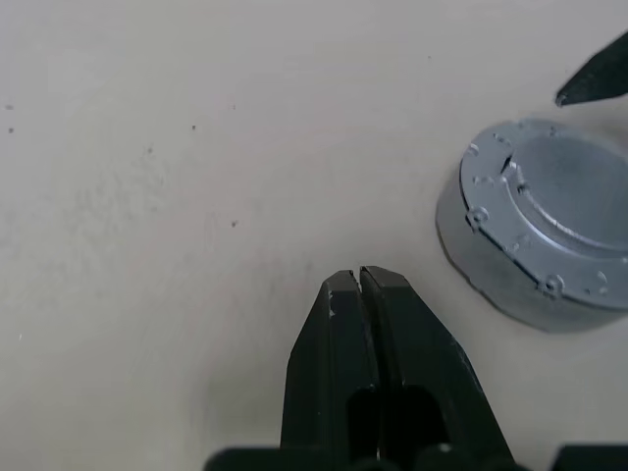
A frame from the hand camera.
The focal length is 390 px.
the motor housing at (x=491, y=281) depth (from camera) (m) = 0.14
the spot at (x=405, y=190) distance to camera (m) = 0.18
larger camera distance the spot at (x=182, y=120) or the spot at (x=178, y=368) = spot at (x=182, y=120)
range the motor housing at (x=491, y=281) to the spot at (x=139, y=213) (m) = 0.14
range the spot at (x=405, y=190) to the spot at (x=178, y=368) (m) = 0.12
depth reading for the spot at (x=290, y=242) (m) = 0.15
